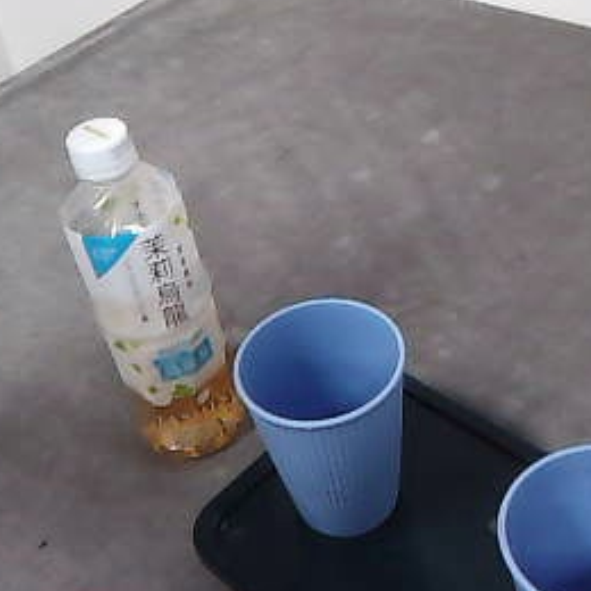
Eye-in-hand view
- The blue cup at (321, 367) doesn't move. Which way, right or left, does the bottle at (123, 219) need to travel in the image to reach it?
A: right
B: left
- A
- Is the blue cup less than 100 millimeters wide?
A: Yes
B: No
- A
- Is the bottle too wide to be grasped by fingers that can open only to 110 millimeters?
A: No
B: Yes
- A
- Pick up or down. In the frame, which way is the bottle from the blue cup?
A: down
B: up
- B
